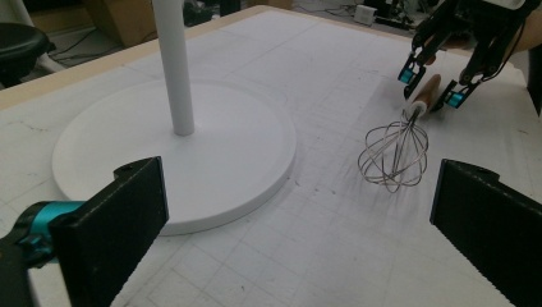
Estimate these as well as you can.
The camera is 17.0 centimeters above the tabletop.
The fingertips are 9.1 centimeters off the tabletop.
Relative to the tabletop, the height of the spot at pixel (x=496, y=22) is 10.6 centimeters.
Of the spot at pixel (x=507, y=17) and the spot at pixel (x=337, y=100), the spot at pixel (x=507, y=17) is higher.
